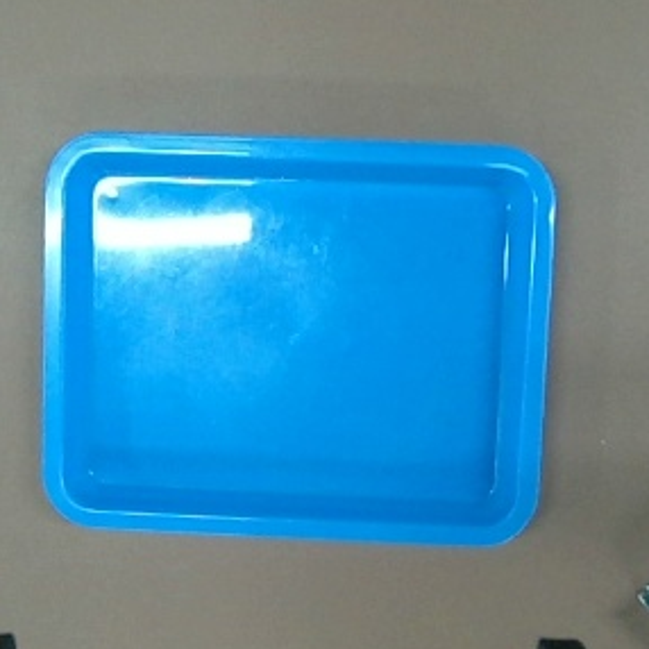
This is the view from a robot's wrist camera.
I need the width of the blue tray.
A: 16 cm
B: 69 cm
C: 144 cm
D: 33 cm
D
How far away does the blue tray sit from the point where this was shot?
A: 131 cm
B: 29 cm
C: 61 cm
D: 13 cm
C
